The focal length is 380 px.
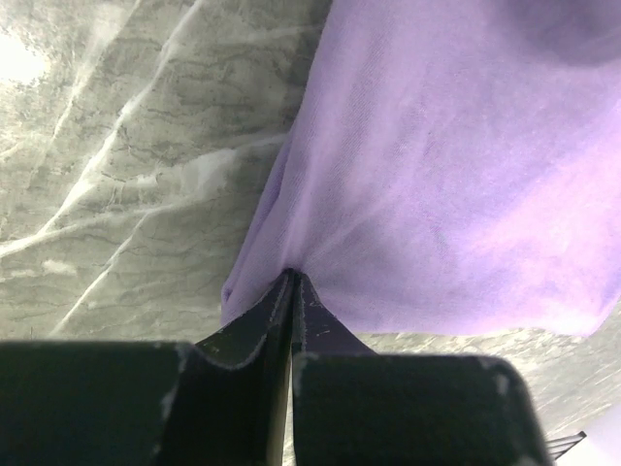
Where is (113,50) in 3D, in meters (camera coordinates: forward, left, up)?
(0.089, 0.046, 0.044)

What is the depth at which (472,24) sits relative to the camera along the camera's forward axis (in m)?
0.117

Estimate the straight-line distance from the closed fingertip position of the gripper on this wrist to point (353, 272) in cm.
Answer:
3.0

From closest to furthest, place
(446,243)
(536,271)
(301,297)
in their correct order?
1. (301,297)
2. (446,243)
3. (536,271)

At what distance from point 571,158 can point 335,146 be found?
120 millimetres

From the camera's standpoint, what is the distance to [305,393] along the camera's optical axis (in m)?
0.032

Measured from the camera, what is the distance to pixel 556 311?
0.231 metres

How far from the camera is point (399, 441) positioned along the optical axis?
29mm

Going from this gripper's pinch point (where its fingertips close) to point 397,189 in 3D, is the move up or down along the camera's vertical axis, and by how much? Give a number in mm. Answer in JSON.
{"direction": "up", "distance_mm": 35}

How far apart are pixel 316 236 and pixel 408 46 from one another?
0.071m

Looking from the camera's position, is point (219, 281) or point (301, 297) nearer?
point (301, 297)

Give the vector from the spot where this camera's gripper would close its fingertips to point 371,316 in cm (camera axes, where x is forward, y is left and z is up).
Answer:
(3.8, -3.6, -2.3)

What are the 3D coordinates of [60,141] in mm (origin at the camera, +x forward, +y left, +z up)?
(96, 64, 24)

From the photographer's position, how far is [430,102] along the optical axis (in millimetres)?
131

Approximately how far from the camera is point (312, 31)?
10.2 cm

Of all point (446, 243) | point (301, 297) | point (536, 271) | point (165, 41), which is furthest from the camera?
point (536, 271)

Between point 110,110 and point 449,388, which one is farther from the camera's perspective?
point 110,110

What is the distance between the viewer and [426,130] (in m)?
0.137

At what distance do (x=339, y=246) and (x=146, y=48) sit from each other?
9.5 centimetres

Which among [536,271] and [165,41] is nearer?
[165,41]

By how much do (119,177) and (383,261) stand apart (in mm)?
110

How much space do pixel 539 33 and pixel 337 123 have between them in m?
0.075

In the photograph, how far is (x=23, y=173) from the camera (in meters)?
0.098

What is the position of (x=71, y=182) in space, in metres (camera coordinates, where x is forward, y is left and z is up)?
(0.103, 0.065, 0.015)

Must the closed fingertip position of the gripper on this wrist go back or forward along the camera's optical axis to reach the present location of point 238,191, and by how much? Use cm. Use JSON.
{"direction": "back", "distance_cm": 2.6}

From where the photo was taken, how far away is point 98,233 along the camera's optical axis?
115mm

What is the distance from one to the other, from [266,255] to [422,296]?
0.307ft
